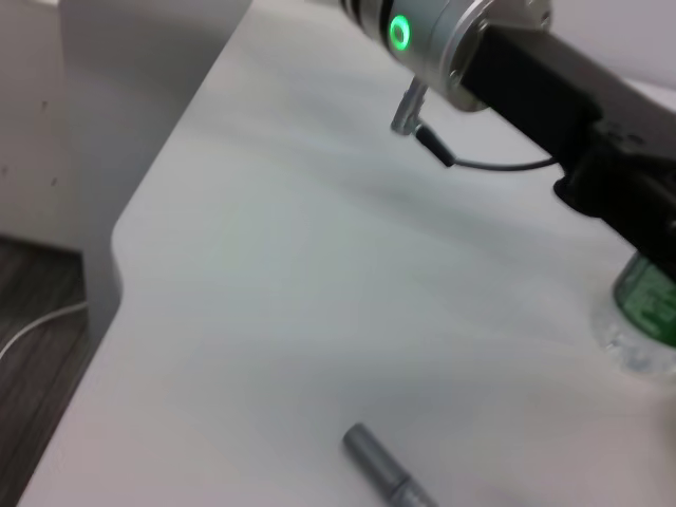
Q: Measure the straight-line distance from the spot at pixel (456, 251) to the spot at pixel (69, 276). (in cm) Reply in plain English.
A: The real-world distance between the spot at pixel (456, 251) and the spot at pixel (69, 276) is approximately 110.5 centimetres.
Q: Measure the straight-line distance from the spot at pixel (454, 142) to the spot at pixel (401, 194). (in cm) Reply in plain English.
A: The real-world distance between the spot at pixel (454, 142) and the spot at pixel (401, 194) is approximately 9.4 centimetres.
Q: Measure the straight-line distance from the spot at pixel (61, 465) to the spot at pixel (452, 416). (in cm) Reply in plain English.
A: The real-world distance between the spot at pixel (61, 465) and the spot at pixel (452, 416) is approximately 17.7 centimetres.
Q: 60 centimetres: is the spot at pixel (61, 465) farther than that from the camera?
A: No
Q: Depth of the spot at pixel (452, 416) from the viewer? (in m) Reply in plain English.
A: The camera is separated from the spot at pixel (452, 416) by 0.317 metres.
